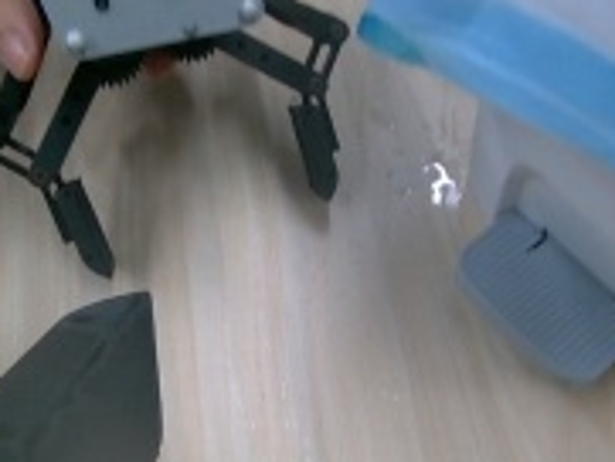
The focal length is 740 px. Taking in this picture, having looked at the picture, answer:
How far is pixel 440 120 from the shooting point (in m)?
0.345

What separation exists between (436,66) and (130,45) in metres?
0.104

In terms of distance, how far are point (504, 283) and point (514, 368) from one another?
38mm

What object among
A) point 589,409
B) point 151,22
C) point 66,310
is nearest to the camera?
point 151,22

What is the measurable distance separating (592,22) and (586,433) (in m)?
0.177

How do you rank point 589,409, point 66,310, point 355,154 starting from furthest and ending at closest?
point 355,154
point 66,310
point 589,409

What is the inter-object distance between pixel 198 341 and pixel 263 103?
0.121 meters

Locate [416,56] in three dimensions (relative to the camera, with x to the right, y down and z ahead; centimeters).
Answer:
(2.6, -4.1, 17.6)

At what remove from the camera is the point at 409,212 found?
0.322m

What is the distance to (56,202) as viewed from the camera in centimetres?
29.5

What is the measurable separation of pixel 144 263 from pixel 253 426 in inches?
3.41

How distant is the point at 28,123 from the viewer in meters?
0.354

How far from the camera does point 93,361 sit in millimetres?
81

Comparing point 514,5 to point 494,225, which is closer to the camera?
point 514,5

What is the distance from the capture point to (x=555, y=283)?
0.269 metres

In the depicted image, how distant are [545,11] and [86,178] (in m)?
0.242

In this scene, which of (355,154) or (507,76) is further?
(355,154)

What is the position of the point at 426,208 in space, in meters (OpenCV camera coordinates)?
(0.052, -0.009, 0.323)

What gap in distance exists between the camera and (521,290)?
0.269 metres

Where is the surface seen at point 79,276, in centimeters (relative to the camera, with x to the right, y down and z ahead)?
(-9.6, 2.0, 31.8)

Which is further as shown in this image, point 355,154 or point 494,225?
point 355,154

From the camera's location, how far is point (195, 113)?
35.6 cm

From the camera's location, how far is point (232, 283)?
1.020 ft
